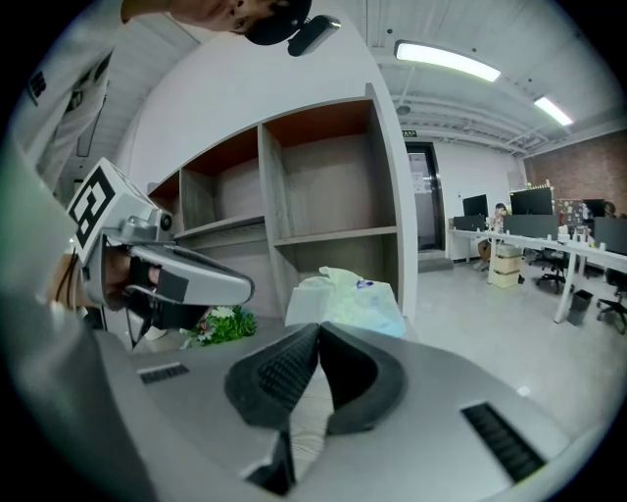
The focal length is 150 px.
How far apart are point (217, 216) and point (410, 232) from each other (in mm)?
623

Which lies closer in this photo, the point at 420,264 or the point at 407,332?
the point at 407,332

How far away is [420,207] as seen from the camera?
2722 mm

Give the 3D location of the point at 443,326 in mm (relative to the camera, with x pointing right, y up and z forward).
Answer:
(1392, -848, 1234)

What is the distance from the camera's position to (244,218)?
0.299 m

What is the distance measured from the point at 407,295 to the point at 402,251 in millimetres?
216

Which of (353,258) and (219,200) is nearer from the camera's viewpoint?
(353,258)

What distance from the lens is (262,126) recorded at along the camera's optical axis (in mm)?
260

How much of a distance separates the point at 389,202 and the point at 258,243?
37.7cm

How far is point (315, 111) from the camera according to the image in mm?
242

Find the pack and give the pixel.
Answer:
(348, 298)

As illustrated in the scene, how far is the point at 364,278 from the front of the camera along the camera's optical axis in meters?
0.395

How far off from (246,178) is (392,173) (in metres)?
0.418

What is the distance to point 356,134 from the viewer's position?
337 millimetres

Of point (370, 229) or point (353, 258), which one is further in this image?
point (353, 258)

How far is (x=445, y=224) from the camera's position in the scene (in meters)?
2.548

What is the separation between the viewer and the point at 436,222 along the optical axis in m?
2.684

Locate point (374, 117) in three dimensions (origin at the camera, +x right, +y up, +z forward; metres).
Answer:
(0.117, 0.268, 0.231)
